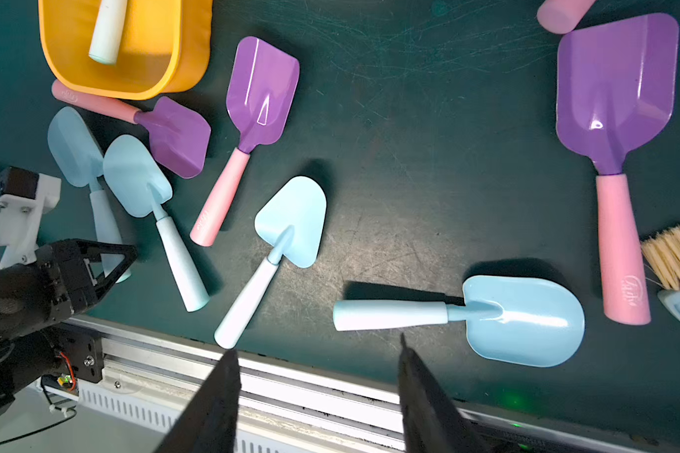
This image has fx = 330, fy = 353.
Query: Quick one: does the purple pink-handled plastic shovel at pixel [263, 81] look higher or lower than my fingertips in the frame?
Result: Higher
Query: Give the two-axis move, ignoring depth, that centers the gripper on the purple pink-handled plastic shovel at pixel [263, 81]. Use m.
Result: Left 0.048 m and up 0.030 m
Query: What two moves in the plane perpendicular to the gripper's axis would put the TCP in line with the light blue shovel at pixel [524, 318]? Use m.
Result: Right 0.176 m and down 0.128 m
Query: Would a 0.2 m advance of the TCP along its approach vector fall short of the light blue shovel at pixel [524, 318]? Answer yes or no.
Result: No
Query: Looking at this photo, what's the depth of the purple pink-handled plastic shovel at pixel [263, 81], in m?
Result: 0.315 m
